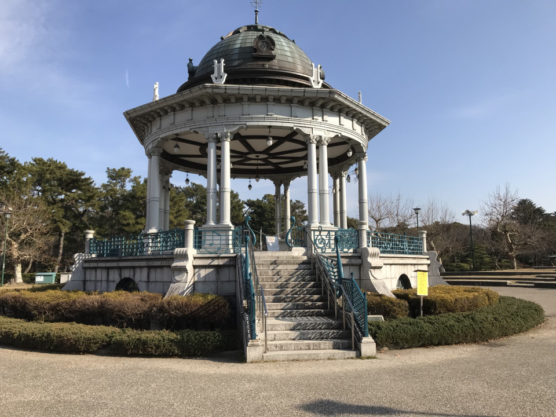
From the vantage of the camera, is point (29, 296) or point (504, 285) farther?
point (504, 285)

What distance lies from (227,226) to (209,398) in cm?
959

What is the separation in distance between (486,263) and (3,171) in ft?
180

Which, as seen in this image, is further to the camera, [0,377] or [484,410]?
[0,377]

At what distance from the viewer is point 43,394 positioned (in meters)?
6.50

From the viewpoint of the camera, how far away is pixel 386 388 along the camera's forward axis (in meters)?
6.63

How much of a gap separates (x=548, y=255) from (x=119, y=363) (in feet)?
184

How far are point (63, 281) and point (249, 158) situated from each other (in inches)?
766

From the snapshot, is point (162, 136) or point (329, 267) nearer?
point (329, 267)

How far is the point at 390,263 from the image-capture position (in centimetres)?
1593

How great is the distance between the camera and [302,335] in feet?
31.1

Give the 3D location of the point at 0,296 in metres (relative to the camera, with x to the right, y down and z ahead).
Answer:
(-9.36, 2.98, 14.00)

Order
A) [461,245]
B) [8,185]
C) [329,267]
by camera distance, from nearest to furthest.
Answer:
[329,267]
[8,185]
[461,245]

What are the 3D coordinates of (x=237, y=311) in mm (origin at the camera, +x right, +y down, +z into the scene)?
(-1178, 2965, 11953)

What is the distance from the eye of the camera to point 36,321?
12.0 metres

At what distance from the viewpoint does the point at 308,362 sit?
8578mm

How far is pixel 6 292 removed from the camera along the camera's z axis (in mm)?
15320

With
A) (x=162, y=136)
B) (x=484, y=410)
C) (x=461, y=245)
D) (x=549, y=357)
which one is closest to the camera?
(x=484, y=410)

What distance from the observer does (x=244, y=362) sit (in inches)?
339

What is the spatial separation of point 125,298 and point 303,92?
9.89 metres

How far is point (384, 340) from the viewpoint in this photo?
9.73 meters

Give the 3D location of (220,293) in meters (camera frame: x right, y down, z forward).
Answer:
(-1.82, 2.70, 13.21)

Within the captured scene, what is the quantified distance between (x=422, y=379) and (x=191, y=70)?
726 inches
